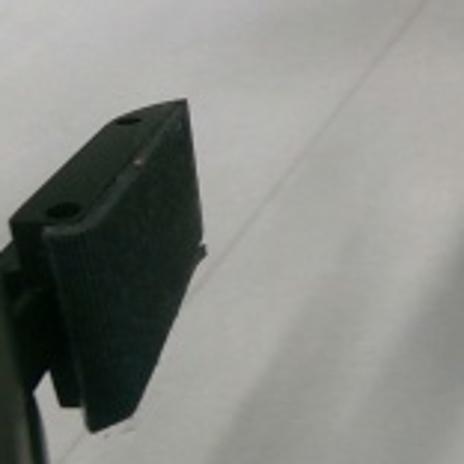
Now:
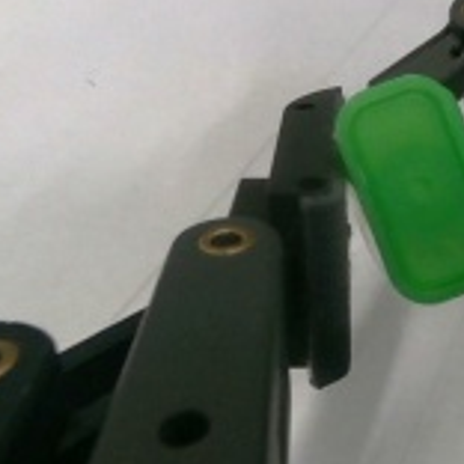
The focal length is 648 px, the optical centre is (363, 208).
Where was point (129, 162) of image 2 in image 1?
[290, 22]
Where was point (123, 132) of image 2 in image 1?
out of view
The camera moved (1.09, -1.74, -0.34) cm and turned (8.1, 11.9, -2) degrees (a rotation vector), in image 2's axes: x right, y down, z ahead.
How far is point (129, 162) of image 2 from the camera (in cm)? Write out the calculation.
Match in image 1: (290, 22)
Lens distortion: small
With the camera's turn undone = (290, 22) rotated by (-8.1, -11.9, 2) degrees = (158, 107)
Disparity in y = 107 − 162 = -55 px
Pixels from centre = 107 − 208 = -101 px
Depth = (focal length × move down − pixels from centre × move ahead) / disparity = (648 × (-1.74) − (-101) × (-0.34)) / (-55) = (-1127.52 − 34.34) / (-55) = -1161.86 / (-55) = 21.1 cm
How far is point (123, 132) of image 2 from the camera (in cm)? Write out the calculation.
Match in image 1: out of view, so can't triangulate
Estimated depth ≈ 22.1 cm
